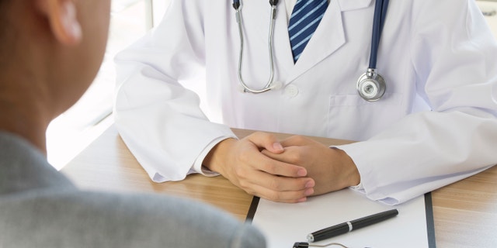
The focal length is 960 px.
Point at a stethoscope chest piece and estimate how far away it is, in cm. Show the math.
Pixel: (371, 85)
Edge pixels: (368, 68), (373, 101)
Span in pixels = sqrt((373 - 368)^2 + (101 - 68)^2) = 33 px
Real span: about 5.3 cm
Distance from the camera = focal length * real span / span in pixels = 960 * 5.3 / 33 = 154.2 cm
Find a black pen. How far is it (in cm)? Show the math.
Pixel: (351, 225)
Edge pixels: (307, 239), (397, 211)
Span in pixels = sqrt((397 - 307)^2 + (239 - 211)^2) = 94 px
Real span: about 12.4 cm
Distance from the camera = focal length * real span / span in pixels = 960 * 12.4 / 94 = 126.6 cm
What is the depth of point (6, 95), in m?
0.829
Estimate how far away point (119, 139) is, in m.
1.511
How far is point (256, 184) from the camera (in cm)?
133.7
